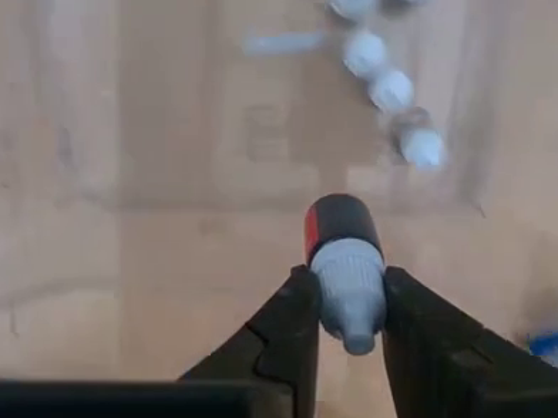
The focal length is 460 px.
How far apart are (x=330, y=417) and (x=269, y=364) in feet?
0.78

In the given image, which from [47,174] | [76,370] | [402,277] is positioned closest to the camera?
[402,277]

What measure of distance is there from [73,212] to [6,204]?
0.126 ft

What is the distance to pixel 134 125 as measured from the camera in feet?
0.81

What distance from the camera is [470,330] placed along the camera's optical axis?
0.238 ft

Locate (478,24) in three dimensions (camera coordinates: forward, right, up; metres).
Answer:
(0.217, 0.095, 0.088)

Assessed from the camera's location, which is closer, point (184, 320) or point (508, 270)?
point (508, 270)

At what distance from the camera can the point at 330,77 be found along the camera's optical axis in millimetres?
230

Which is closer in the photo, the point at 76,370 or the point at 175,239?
the point at 175,239

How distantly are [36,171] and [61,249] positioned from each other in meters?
0.04

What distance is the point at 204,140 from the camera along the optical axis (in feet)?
0.80

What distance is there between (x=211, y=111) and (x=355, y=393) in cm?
18.0

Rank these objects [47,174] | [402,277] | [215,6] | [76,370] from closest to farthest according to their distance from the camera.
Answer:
[402,277], [215,6], [47,174], [76,370]

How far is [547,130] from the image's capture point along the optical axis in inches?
8.84

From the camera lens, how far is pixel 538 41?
0.22m

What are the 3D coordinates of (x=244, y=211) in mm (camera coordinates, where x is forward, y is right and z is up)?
(250, -18, -1)

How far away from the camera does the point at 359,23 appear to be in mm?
222

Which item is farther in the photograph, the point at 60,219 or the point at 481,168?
the point at 60,219

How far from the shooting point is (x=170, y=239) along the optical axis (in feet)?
0.85

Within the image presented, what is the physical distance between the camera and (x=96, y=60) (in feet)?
0.79

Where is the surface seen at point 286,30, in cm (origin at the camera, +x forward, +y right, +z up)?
(22.7, 0.4, 8.6)

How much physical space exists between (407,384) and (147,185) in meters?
0.20

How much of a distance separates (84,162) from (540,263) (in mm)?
250
